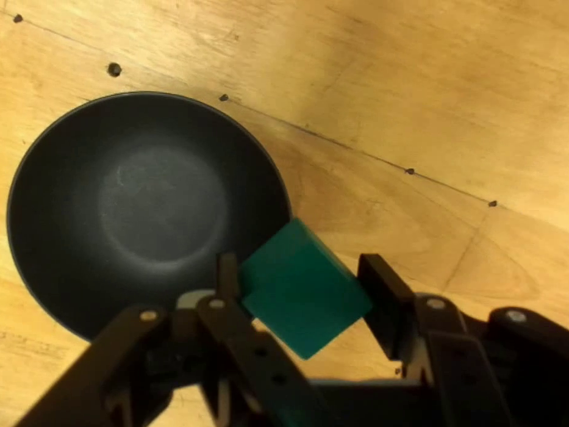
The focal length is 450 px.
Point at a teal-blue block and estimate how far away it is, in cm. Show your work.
Position in the image: (305, 290)
Edge pixels: (264, 324), (337, 258)
Size in the image = √((337 − 264)² + (324 − 258)²) = 98 px
True size ≈ 3.3 cm
Depth = focal length × true size ÷ size in the image = 450 × 3.3 ÷ 98 = 15.2 cm
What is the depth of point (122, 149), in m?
0.312
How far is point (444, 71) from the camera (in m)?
0.303
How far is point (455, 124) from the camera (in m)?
0.312
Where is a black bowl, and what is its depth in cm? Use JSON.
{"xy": [161, 200], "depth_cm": 32.5}
